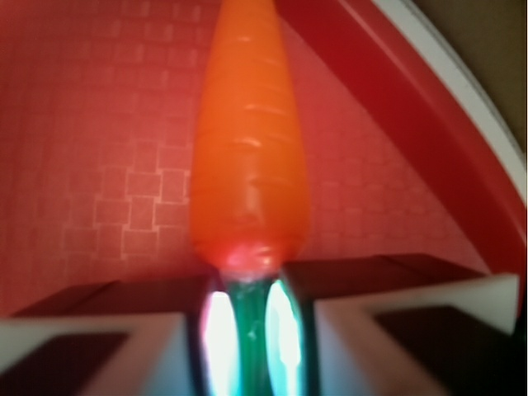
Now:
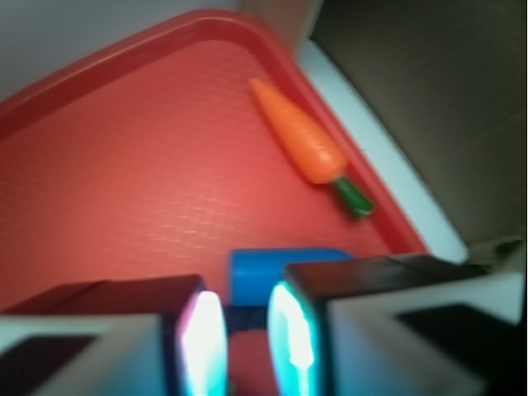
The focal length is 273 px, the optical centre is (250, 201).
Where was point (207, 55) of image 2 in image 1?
out of view
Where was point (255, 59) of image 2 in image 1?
out of view
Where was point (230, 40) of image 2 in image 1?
out of view
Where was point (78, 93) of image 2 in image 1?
out of view
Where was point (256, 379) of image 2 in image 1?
out of view
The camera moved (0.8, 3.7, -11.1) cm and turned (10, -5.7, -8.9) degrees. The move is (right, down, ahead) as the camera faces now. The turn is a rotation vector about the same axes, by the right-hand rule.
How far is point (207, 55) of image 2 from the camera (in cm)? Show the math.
In image 1: out of view, so can't triangulate
Estimated depth ~ 20.3 cm
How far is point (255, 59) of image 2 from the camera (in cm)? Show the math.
In image 1: out of view, so can't triangulate
Estimated depth ~ 20.9 cm
